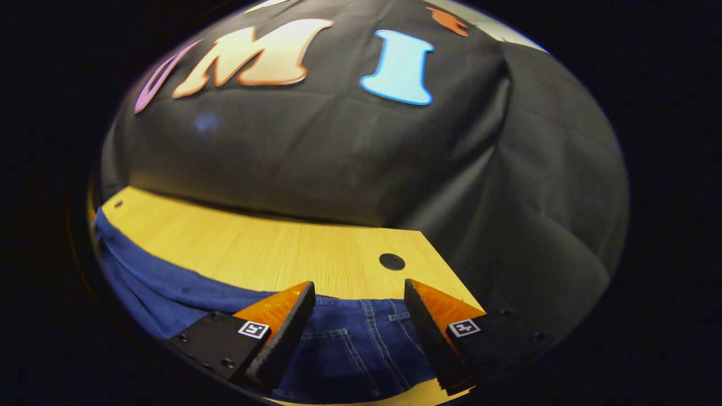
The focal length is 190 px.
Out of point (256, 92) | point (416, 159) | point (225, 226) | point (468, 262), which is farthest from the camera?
point (468, 262)

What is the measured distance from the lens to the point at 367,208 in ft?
1.445

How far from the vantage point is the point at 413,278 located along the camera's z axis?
31.0 centimetres

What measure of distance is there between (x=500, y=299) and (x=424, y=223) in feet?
1.597

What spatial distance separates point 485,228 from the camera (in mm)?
562

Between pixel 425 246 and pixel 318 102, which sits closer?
pixel 318 102

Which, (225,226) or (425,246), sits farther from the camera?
(425,246)

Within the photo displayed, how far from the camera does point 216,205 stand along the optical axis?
0.349 metres

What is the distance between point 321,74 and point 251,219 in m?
0.386

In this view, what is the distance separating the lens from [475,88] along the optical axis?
0.337 meters

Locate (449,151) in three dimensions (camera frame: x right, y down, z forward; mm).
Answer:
(239, -170, 427)

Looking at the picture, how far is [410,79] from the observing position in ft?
0.971

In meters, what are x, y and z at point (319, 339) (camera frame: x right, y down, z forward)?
(-0.048, 0.171, 0.150)

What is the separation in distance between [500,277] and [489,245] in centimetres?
15.2

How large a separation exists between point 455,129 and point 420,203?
257 millimetres

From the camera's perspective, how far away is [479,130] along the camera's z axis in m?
0.416

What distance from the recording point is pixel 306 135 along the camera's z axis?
317 millimetres

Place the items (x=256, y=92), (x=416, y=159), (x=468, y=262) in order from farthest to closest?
(x=468, y=262)
(x=416, y=159)
(x=256, y=92)

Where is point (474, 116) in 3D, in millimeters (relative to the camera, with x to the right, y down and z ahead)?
(331, -304, 392)

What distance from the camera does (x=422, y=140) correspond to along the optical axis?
14.85 inches

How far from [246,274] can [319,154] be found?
0.938 feet

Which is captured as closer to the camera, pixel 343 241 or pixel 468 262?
pixel 343 241

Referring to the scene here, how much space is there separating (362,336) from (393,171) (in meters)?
0.366
